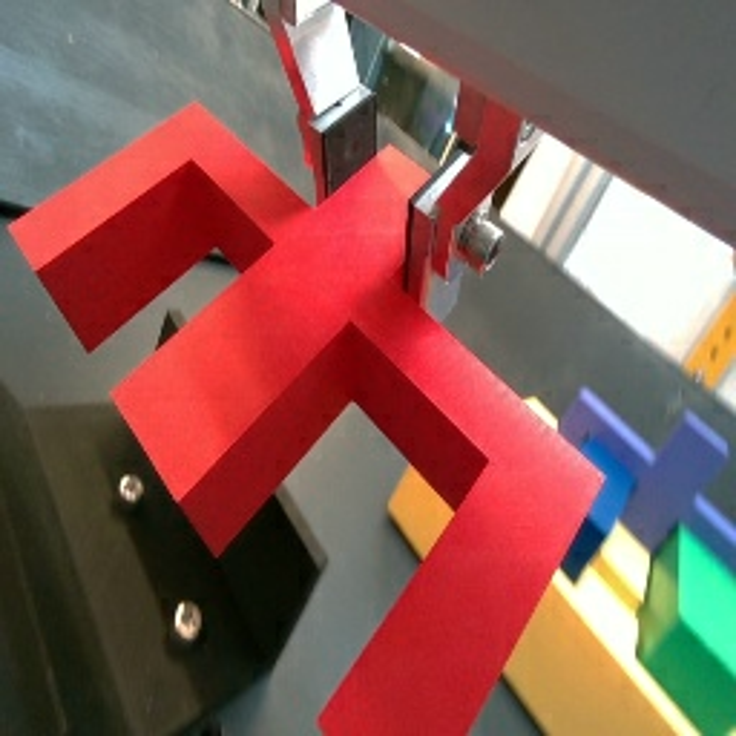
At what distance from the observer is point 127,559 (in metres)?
0.17

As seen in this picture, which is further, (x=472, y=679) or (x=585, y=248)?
(x=585, y=248)

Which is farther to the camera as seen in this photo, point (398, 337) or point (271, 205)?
point (271, 205)

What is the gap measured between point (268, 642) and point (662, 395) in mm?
461

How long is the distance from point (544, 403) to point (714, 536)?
22.3 cm

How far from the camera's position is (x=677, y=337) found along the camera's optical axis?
524mm

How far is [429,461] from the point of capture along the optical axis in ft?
0.38

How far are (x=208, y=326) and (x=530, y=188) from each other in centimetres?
58.4

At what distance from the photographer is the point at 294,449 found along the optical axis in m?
0.12

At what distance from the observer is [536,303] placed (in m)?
0.53

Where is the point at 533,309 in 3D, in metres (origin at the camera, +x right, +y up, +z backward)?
(0.207, 0.052, -0.534)

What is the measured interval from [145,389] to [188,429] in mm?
14

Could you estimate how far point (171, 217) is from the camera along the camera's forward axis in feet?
0.48

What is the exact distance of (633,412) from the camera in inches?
18.69

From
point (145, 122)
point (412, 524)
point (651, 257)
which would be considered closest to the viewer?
point (412, 524)

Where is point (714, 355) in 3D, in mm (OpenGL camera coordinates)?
(397, 10, -497)

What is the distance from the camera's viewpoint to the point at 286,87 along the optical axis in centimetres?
49.7

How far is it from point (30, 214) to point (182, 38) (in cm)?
32.3

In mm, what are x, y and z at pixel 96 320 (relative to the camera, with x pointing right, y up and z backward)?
(-87, 12, -146)

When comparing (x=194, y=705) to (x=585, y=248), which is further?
(x=585, y=248)

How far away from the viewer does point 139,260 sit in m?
0.15

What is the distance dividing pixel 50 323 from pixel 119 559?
4.95 inches

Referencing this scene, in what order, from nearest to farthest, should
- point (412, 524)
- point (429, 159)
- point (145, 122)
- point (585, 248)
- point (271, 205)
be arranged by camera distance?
point (271, 205) → point (412, 524) → point (145, 122) → point (585, 248) → point (429, 159)
